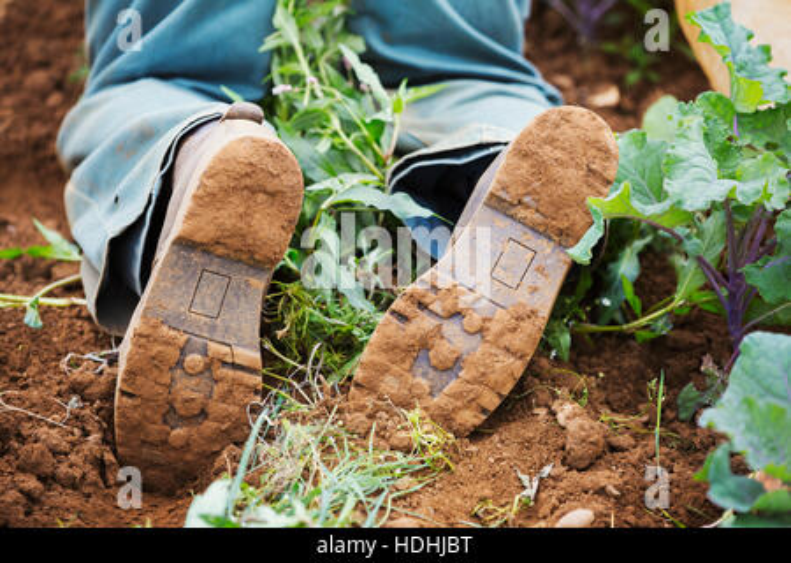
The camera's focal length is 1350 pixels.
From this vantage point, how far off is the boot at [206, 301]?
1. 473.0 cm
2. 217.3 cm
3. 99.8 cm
3.
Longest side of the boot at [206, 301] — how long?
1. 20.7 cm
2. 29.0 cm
2.
